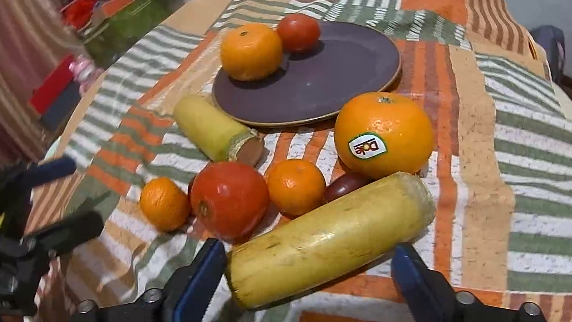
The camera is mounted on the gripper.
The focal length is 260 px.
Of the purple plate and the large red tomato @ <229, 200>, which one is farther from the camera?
purple plate
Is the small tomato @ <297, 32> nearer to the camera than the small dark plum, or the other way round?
small dark plum
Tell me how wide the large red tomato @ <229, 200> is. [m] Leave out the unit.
0.045
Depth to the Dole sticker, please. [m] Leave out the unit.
0.132
